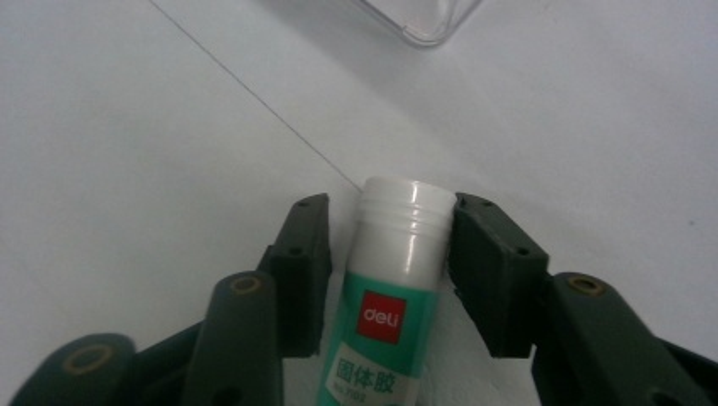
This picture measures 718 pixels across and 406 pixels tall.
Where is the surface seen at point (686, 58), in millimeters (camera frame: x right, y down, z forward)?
(105, -46, 117)

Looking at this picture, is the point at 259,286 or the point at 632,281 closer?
the point at 259,286

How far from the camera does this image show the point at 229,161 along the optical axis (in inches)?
4.73

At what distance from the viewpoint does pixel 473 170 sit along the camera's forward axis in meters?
0.116

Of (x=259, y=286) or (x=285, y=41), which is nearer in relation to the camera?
(x=259, y=286)

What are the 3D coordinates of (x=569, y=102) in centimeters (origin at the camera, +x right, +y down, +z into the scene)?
(6.8, -3.2, 11.7)

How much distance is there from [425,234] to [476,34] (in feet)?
0.243

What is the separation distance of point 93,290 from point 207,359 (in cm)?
9.3

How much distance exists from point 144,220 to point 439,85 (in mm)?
105

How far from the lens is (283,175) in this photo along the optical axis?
0.389 feet

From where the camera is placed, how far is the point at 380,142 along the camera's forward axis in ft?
0.389

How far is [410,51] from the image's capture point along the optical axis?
12.2 cm

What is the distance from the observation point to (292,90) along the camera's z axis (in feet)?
0.400

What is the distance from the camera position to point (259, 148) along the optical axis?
0.394 ft

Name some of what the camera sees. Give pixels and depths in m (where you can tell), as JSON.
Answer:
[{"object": "glue stick", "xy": [393, 286], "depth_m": 0.087}, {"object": "white tabletop", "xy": [127, 127], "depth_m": 0.123}, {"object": "clear organiser", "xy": [424, 21]}]

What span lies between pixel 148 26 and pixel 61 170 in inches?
2.25

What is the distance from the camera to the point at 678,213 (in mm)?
111
